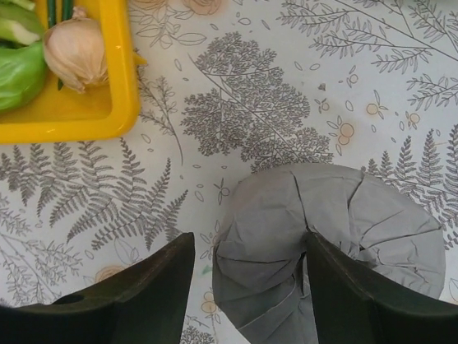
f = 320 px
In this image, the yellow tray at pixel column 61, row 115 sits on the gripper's left.
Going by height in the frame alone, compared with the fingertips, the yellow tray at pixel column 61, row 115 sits higher.
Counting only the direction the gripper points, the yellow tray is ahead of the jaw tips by 11.9 cm.
